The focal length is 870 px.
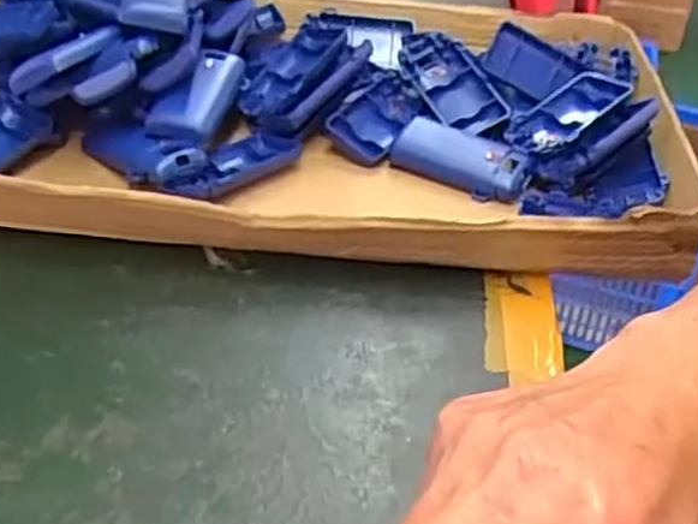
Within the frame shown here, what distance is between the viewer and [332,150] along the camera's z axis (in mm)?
598

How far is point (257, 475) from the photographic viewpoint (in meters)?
0.378

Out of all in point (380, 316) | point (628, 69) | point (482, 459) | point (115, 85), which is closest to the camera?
point (482, 459)

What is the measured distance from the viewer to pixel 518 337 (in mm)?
450

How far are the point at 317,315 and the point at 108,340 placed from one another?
0.107 meters

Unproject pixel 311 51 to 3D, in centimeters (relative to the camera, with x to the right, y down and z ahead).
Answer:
(-2.6, -15.1, 62.5)

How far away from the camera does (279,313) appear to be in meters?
0.462

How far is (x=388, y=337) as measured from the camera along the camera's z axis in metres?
0.450

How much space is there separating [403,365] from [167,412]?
4.59 inches

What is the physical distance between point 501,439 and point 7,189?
332mm

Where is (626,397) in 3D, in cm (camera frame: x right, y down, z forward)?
(8.7, 4.2, 26.7)

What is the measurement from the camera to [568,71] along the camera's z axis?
62.5 cm

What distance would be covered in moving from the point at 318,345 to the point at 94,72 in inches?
9.48

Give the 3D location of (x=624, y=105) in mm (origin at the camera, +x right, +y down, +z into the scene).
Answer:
(188, -107, 587)

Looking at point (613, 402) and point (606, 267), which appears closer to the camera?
point (613, 402)

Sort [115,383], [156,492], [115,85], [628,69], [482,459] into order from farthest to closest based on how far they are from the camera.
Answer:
[628,69]
[115,85]
[115,383]
[156,492]
[482,459]

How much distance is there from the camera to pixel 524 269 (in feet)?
1.615

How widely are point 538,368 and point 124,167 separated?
11.28 inches

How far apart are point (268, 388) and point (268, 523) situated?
0.077 metres

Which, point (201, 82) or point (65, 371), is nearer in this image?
point (65, 371)

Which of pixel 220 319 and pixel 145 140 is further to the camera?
pixel 145 140

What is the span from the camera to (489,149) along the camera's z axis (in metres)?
0.571

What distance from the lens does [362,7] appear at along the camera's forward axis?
724mm
